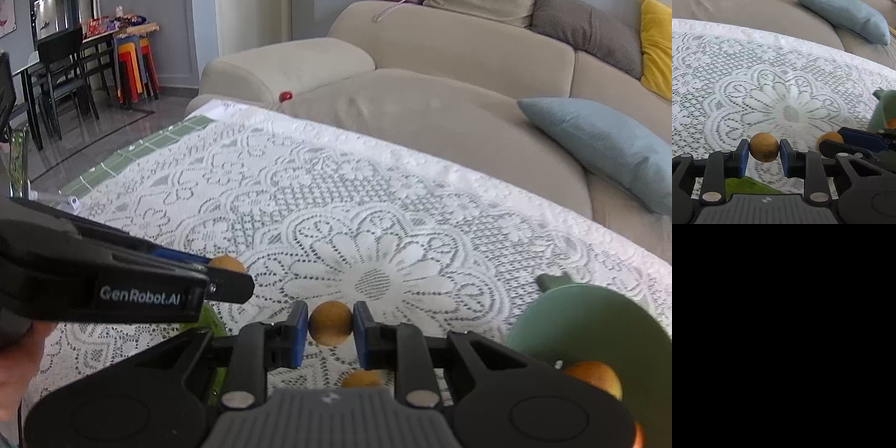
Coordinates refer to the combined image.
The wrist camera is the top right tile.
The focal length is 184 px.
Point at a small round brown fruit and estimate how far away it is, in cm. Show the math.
Pixel: (764, 151)
Opposite edges: (764, 132), (764, 162)
Apparent span = 162 - 132 = 30 px
Real span: about 2.4 cm
Distance = focal length * real span / apparent span = 184 * 2.4 / 30 = 14.7 cm
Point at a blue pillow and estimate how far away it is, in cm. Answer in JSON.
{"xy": [844, 12], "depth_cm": 63.4}
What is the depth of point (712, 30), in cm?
42.2
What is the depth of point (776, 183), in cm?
20.7
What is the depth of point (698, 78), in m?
0.298
